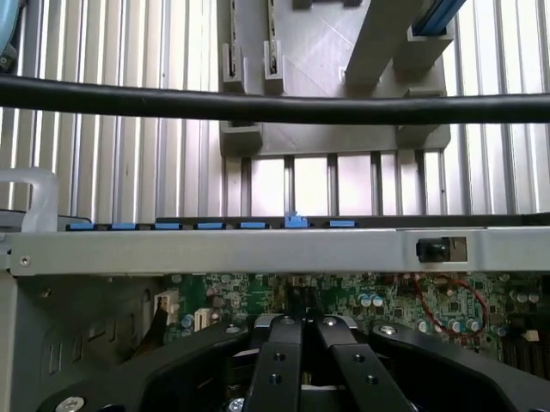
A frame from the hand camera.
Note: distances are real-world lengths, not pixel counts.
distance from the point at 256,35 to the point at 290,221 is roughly 8.7 inches
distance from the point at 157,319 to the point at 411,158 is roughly 9.8 inches
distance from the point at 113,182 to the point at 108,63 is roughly 4.6 inches
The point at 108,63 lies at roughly 12.6 inches from the camera.
